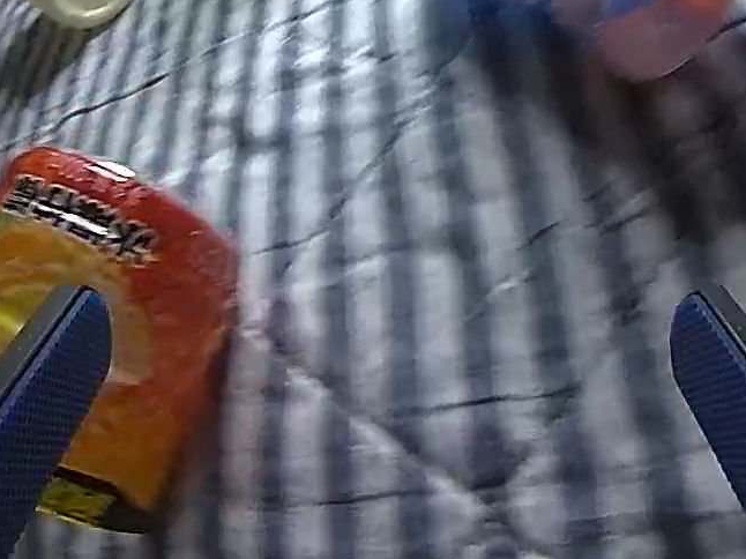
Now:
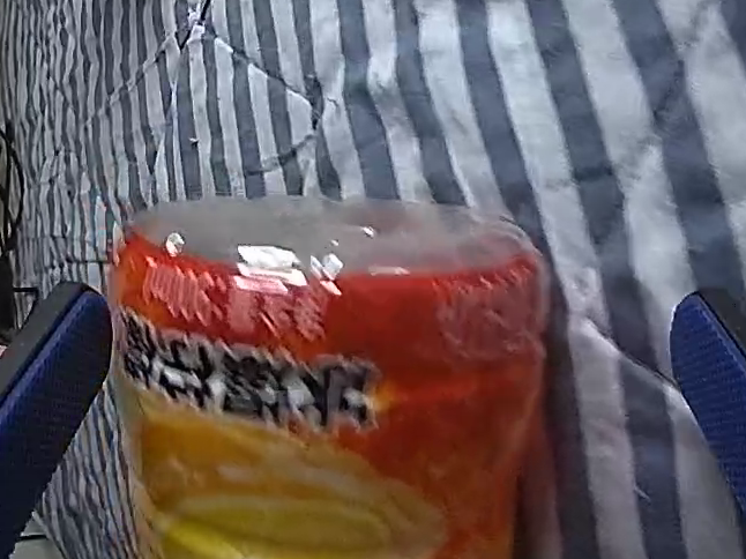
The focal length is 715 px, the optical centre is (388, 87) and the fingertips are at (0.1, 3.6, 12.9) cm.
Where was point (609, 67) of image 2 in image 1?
[309, 192]
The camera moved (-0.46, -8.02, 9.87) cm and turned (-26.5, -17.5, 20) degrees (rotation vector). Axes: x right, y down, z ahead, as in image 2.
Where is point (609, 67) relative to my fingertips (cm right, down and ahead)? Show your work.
Match in image 1: (309, 192)
Lens distortion: small
Without the rotation = (309, 192) rotated by (26.5, 17.5, -20) degrees = (512, -162)
Shift in y = -162 - 67 = -229 px
Pixels from centre = -162 - 87 = -249 px
Depth = (focal length * move down - pixels from centre * move ahead) / shift = (715 * (-8.02) - (-249) * 9.87) / (-229) = (-5734.3 - (-2457.63)) / (-229) = -3276.67 / (-229) = 14.3 cm
Right of the camera ~ 4.6 cm
Down from the camera ~ -0.4 cm
From the fingertips = (right, down, depth) - fingertips = (4.6, -0.4, 14.3) - (0.1, 3.6, 12.9) = (4.5, -4.0, 1.4) cm
Is that point where the fingertips would close? no
